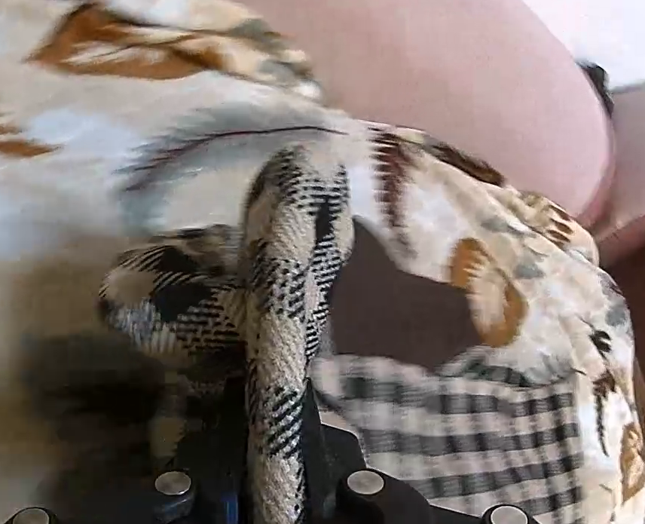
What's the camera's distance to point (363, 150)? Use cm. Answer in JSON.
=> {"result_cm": 44.9}
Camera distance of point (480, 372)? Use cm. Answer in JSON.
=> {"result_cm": 32.6}
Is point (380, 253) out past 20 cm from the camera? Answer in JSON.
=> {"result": true}
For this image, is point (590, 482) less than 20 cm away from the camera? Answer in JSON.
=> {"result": false}
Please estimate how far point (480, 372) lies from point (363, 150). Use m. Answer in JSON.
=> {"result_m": 0.240}
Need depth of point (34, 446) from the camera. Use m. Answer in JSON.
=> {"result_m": 0.155}
